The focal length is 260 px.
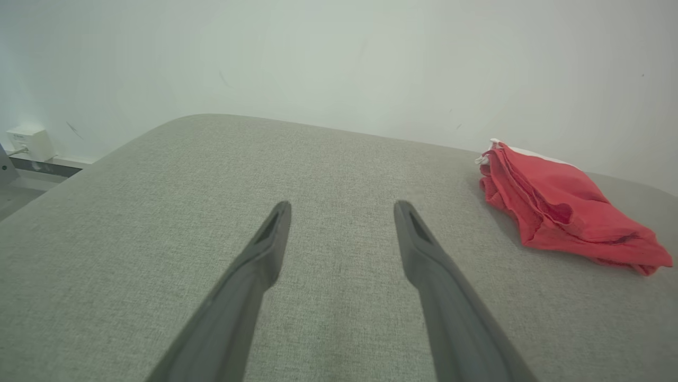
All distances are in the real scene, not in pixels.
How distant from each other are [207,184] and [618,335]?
41.0 cm

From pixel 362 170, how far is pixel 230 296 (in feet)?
0.936

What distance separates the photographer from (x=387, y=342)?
0.585ft

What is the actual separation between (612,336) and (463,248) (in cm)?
13.5

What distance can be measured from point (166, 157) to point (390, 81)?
488mm

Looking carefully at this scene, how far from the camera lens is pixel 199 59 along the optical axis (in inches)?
22.87

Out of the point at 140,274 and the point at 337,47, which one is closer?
the point at 140,274

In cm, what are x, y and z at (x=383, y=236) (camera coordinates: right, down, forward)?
(4.1, 3.3, 24.5)

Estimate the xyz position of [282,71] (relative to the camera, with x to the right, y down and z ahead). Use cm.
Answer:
(-13.5, -30.4, 59.1)

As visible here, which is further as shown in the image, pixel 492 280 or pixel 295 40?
pixel 295 40

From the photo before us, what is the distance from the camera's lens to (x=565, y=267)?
9.58 inches

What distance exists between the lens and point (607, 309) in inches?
8.46

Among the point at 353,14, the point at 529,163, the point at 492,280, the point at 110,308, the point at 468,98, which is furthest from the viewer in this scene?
the point at 468,98

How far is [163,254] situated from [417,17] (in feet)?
2.004

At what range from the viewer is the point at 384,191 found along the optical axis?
0.994 ft

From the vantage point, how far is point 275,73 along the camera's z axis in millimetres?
593

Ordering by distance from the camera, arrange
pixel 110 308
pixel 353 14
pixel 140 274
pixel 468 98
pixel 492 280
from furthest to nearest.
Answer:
pixel 468 98
pixel 353 14
pixel 492 280
pixel 140 274
pixel 110 308

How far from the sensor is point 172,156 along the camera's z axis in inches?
12.80

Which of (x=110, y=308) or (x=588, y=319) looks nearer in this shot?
(x=110, y=308)

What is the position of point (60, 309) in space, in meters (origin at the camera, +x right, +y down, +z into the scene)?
(-0.194, 0.074, 0.164)

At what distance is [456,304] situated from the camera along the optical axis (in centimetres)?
6.4

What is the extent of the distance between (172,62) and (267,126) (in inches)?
14.37

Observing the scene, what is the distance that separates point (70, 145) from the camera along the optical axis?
2.367 ft
